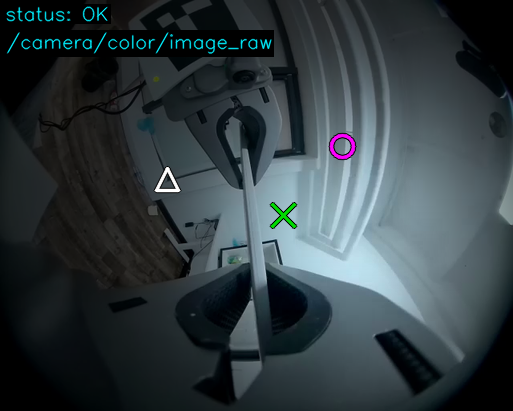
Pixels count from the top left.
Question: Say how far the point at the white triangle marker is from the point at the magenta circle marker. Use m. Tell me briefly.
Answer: Looks like 1.94 m.

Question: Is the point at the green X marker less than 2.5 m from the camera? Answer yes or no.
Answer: Yes.

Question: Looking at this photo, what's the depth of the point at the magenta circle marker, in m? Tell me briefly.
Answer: Around 0.92 m.

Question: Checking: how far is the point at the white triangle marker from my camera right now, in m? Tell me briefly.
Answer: Its depth is about 1.28 m.

